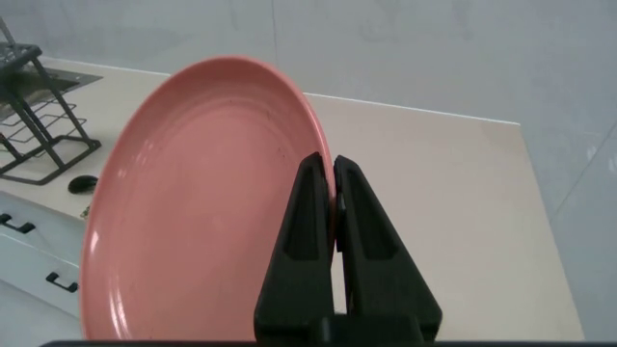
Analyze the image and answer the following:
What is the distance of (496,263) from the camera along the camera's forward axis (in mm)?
421

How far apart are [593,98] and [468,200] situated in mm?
413

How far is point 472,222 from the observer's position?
1.578ft

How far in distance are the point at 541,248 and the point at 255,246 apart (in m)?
0.465

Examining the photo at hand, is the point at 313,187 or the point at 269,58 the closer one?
the point at 313,187

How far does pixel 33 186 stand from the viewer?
591 mm

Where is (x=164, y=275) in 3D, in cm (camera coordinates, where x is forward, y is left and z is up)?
(17.0, 7.6, -5.4)

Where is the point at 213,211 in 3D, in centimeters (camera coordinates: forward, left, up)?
(16.6, 4.8, -1.9)

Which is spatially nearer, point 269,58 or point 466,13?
point 466,13

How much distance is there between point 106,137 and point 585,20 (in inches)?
40.18

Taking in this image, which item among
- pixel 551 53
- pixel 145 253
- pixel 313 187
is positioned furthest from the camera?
pixel 551 53

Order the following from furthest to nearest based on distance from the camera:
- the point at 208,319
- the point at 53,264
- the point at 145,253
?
the point at 53,264 → the point at 145,253 → the point at 208,319

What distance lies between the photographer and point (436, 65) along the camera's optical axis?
0.723 meters

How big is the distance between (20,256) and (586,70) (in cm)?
150.2

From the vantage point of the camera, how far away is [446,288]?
0.395 metres

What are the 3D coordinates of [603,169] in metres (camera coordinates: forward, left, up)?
(0.723, -0.697, 0.016)

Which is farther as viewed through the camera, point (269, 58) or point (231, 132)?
point (269, 58)

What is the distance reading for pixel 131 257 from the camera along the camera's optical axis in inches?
7.06

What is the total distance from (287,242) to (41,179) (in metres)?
0.712

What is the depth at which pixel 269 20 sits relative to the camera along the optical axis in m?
0.806

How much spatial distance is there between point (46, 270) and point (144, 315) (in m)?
0.982

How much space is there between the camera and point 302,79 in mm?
872

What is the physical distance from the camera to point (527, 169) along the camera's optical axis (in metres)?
0.583
